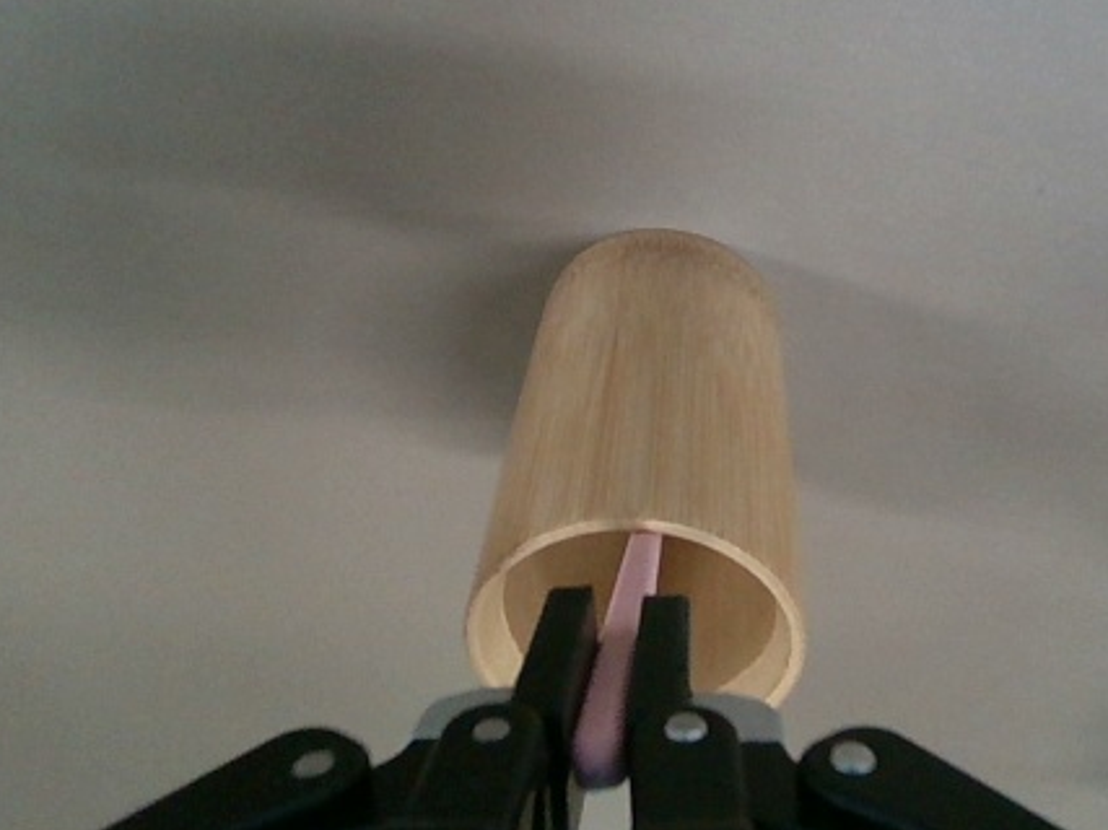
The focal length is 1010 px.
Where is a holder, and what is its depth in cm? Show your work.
Pixel: (639, 403)
Opposite edges: (506, 453), (791, 470)
Apparent span = √((791 - 506)² + (470 - 453)²) = 286 px
Physical span ≈ 6.8 cm
Distance from the camera = focal length × physical span / apparent span = 1010 × 6.8 / 286 = 24.0 cm
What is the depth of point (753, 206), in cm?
30.5
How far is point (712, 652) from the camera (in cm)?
25.5
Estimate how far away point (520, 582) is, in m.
0.227
